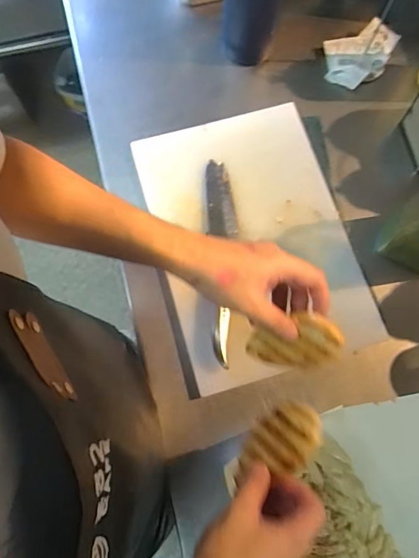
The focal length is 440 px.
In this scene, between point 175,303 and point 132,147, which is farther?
point 132,147

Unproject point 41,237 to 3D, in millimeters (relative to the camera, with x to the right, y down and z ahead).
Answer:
(-168, -41, 437)

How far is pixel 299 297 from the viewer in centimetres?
44.6

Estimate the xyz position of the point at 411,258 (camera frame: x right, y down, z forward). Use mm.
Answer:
(277, -28, 599)

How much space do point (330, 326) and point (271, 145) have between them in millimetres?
351

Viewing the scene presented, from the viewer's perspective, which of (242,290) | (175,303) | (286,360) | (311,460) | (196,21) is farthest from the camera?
(196,21)

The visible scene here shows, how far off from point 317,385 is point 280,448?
183 millimetres

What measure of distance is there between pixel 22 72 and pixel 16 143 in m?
1.513

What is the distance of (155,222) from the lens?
40.4cm

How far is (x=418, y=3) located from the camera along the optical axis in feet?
2.309

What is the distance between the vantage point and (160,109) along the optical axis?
26.86 inches

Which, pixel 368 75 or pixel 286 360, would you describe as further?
pixel 368 75

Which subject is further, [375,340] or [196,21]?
[196,21]

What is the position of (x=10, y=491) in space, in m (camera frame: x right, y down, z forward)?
(-0.099, 0.106, 0.216)

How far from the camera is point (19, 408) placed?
0.232m

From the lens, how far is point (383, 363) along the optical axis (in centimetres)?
58.8

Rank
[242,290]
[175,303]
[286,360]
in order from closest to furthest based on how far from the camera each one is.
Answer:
[242,290], [286,360], [175,303]

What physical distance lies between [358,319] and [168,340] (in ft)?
0.853

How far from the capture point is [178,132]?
0.667 m

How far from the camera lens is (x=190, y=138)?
0.668m

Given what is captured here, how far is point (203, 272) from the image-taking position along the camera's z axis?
39.1 cm

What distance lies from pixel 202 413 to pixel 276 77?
1.761 feet

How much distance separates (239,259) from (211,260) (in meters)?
0.025
